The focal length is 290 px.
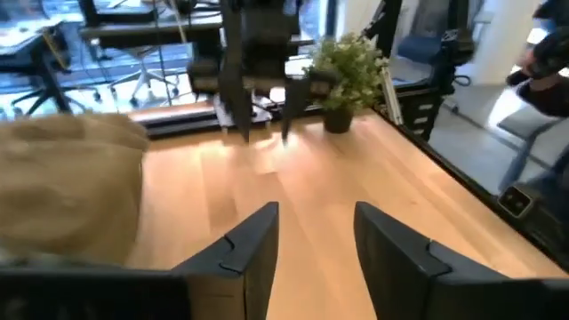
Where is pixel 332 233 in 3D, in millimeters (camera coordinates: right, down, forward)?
(73, 113, 464)

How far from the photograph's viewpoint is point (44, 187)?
0.283m

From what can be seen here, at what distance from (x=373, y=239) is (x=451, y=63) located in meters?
0.870

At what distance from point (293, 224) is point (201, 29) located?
0.813m

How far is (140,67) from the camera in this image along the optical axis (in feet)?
8.947

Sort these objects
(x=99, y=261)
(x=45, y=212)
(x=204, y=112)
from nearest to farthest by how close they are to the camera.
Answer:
(x=45, y=212) < (x=99, y=261) < (x=204, y=112)

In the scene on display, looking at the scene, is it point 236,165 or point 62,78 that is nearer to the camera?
point 236,165

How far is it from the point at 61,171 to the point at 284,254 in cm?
29.9

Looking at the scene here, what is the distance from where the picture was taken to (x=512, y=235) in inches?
18.18

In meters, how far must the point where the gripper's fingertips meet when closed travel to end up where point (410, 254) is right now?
0.049

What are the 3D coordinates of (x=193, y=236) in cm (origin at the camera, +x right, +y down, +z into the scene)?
(-15.0, 11.8, 46.0)

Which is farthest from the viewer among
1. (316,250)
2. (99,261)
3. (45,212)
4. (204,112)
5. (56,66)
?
(56,66)

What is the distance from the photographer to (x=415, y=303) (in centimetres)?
6.1

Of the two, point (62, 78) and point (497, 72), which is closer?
point (62, 78)

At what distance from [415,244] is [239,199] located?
474 millimetres

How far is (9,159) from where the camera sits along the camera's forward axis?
28.1cm

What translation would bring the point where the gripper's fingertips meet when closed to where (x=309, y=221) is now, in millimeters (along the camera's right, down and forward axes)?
(28, 80, 376)

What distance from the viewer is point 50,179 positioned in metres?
0.289

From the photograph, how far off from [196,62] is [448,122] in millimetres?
2415

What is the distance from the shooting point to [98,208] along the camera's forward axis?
30.5 cm

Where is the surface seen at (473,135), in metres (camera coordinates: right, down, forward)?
(1.390, -0.204, 2.130)

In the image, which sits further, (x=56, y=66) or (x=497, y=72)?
(x=497, y=72)

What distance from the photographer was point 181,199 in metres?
0.526

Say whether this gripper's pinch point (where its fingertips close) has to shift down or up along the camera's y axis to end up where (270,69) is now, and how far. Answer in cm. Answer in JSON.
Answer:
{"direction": "up", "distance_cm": 13.5}

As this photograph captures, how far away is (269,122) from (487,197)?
491 millimetres

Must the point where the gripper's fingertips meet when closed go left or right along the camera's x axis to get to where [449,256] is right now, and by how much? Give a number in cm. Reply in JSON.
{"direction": "right", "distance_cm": 2.6}

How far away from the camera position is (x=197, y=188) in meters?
0.548
